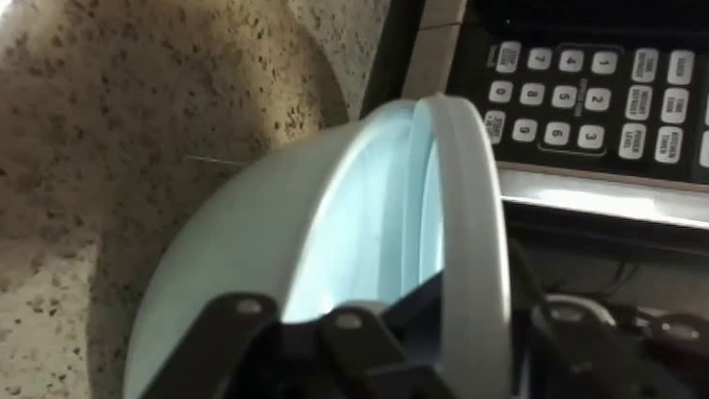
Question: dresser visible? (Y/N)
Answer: N

Question: Find the distance between the bowl near <223, 254> and the camera.
Answer: 18.5 centimetres

